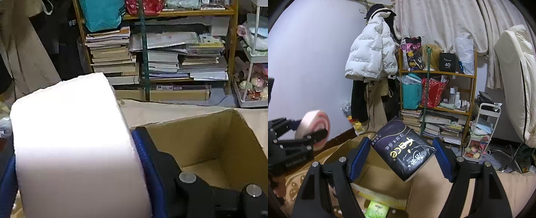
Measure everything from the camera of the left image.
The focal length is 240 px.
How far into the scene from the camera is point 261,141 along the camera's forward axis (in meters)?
0.403

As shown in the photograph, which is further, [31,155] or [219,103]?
[219,103]

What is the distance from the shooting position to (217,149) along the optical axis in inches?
14.14

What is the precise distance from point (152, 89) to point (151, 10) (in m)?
0.403

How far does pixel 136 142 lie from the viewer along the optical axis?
0.106 meters

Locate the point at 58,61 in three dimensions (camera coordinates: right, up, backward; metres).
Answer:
(-0.348, 0.217, -1.031)

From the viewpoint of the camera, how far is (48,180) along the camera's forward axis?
0.085 m

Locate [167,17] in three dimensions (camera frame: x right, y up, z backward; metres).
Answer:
(0.157, 0.385, -0.959)

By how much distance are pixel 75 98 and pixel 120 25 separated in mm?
911

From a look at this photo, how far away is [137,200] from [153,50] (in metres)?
0.991

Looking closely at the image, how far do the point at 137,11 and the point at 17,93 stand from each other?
0.648 m

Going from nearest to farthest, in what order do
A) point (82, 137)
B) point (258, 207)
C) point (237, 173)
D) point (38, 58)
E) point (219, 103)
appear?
point (258, 207), point (82, 137), point (237, 173), point (38, 58), point (219, 103)

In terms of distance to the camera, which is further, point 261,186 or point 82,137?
point 261,186

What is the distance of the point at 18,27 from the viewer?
2.702 feet

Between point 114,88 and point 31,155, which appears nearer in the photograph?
point 31,155

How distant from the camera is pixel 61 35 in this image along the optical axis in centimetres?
102.0

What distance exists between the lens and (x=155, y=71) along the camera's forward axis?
3.562ft

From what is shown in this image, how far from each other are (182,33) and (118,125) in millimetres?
995

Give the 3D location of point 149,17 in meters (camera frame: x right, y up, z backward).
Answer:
(0.075, 0.380, -0.948)

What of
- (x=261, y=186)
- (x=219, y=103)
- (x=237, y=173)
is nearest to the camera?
(x=261, y=186)

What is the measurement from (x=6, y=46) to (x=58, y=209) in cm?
94.3

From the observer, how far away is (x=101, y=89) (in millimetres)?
107

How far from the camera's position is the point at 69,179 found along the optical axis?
0.282ft
